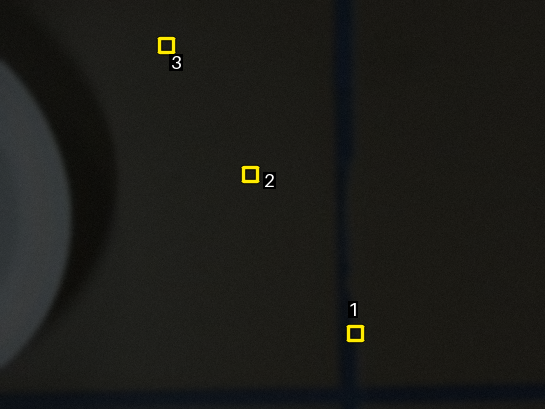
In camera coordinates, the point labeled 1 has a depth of 508 mm.
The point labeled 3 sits 477 mm from the camera.
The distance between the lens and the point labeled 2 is 490 mm.
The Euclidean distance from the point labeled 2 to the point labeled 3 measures 84 mm.
